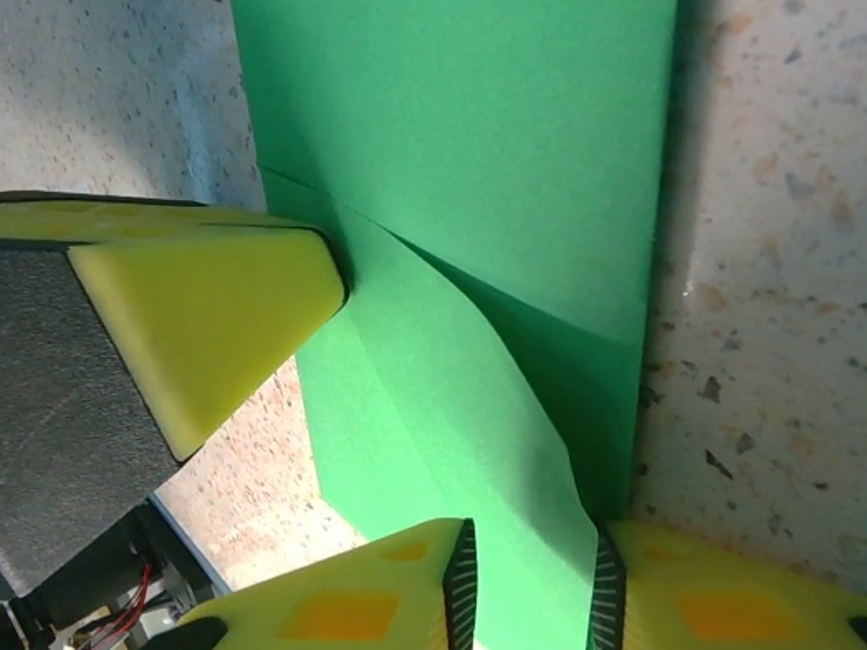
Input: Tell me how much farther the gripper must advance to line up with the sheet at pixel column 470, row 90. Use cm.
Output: About 2.0 cm.
